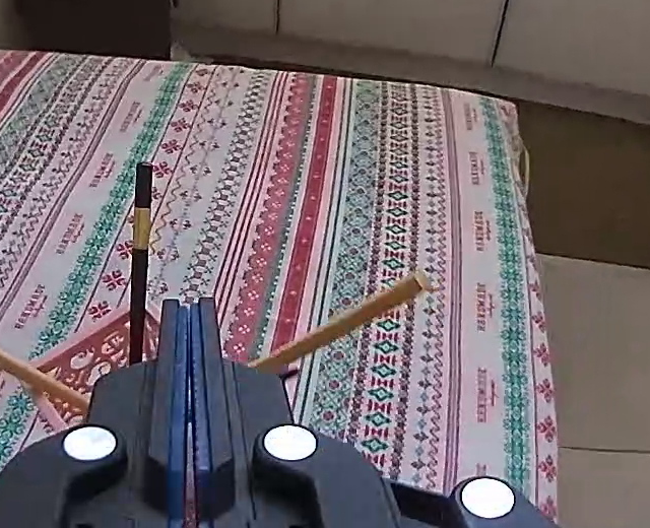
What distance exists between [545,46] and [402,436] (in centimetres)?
88.6

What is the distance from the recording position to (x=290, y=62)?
1.118 m

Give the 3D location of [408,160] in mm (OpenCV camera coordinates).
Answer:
(73, -86, 530)

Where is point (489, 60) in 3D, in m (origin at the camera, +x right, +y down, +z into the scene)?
(0.308, -0.353, 1.068)

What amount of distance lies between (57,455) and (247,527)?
0.026m

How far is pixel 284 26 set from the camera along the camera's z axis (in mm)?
1059

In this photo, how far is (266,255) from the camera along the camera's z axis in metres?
0.451

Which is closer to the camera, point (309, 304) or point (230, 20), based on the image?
point (309, 304)

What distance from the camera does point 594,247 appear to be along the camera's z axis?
92.4 cm

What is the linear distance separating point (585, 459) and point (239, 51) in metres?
0.897

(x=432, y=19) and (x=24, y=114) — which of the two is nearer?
(x=24, y=114)

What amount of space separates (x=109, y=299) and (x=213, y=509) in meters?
0.363

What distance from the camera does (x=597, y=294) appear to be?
86.5 cm

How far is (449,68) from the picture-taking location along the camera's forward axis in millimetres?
1092

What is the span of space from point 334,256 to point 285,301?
0.053 metres

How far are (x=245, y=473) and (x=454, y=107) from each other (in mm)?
549

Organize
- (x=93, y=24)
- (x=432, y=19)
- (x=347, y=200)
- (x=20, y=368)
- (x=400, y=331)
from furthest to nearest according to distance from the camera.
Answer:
1. (x=432, y=19)
2. (x=93, y=24)
3. (x=347, y=200)
4. (x=400, y=331)
5. (x=20, y=368)

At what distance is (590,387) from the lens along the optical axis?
2.512 ft

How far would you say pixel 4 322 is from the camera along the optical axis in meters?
0.385

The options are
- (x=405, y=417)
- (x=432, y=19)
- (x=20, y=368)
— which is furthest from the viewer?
(x=432, y=19)

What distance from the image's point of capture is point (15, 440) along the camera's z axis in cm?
33.6

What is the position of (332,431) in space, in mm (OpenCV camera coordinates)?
(7, 101, 372)
